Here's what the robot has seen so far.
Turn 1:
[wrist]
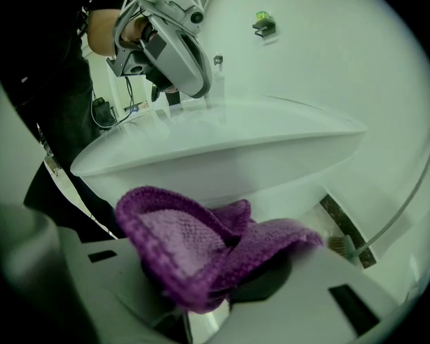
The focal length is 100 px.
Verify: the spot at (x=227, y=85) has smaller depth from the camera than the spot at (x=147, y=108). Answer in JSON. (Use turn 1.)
{"value": true}
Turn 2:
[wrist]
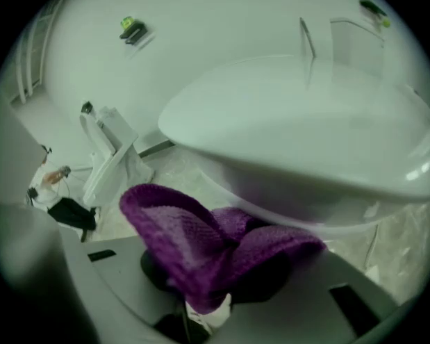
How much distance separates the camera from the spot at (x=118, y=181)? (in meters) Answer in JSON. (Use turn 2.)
{"value_m": 0.716}
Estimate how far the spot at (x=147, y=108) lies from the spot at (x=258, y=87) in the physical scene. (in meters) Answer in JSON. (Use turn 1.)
{"value_m": 2.663}
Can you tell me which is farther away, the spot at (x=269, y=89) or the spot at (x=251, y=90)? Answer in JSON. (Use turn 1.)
{"value": "spot at (x=251, y=90)"}
